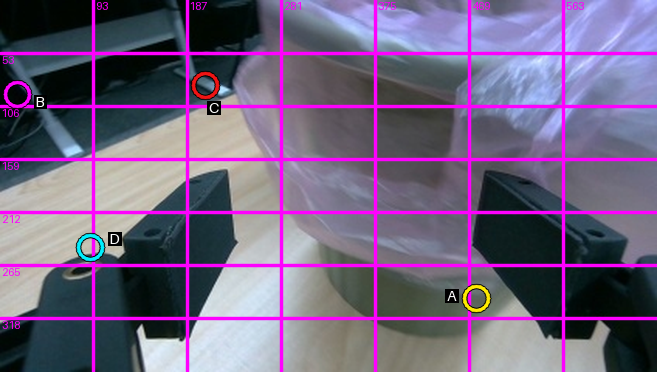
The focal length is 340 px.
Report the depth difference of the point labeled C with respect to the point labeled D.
1.60 meters
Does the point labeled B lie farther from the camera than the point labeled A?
Yep
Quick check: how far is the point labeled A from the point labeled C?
1.96 meters
